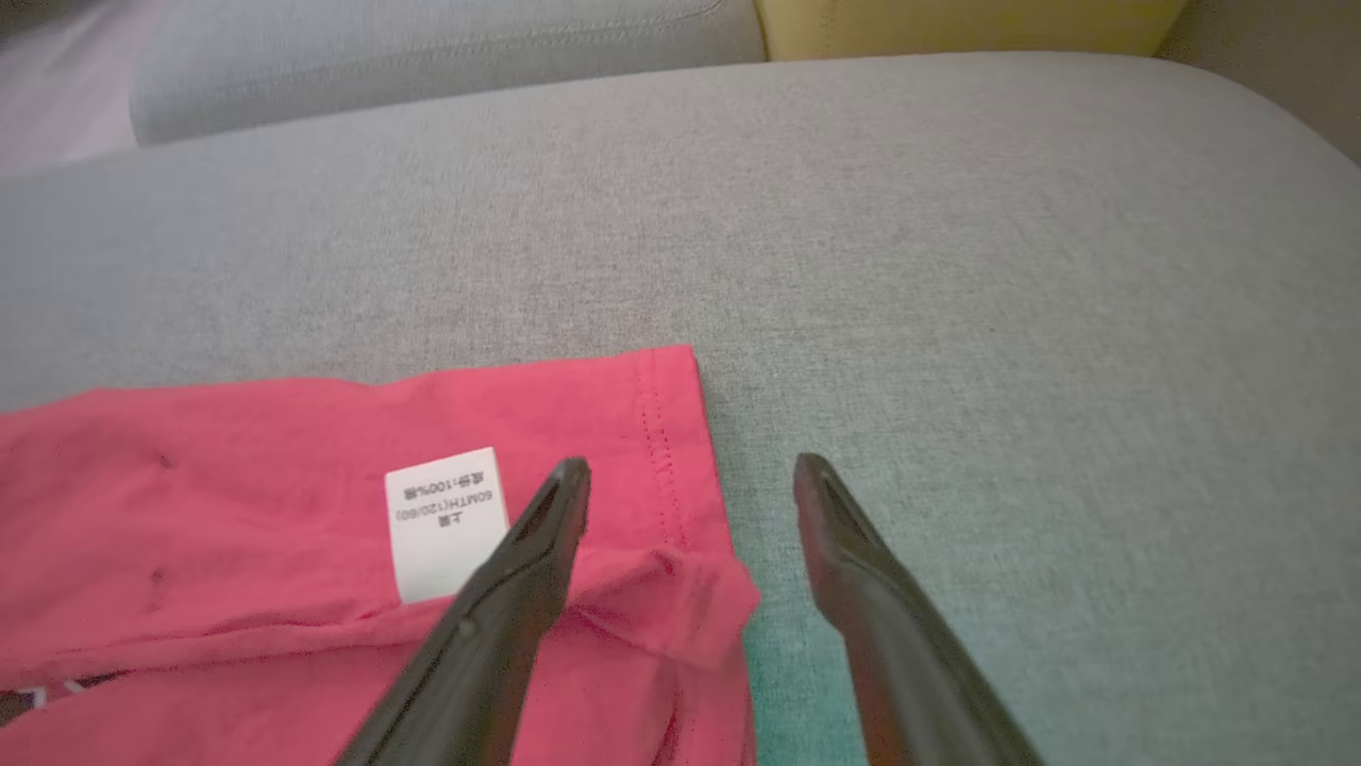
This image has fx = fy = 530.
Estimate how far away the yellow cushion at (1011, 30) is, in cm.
35.9
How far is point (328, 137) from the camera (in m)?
0.29
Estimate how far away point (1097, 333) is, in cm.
17.8
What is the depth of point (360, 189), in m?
0.26
